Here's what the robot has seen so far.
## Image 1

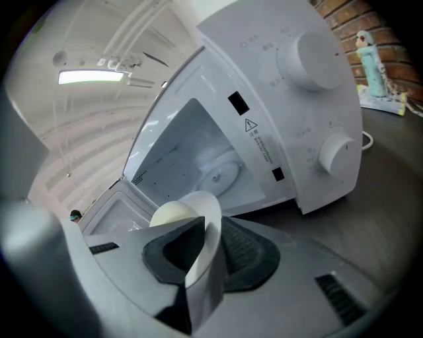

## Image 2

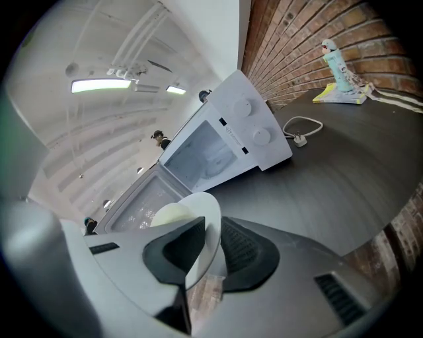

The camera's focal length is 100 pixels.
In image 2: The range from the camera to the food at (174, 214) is thirteen centimetres.
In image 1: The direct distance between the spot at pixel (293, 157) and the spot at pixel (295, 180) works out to three centimetres.
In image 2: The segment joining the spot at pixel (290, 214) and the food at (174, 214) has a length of twenty centimetres.
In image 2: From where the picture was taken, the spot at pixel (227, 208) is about twenty-eight centimetres away.
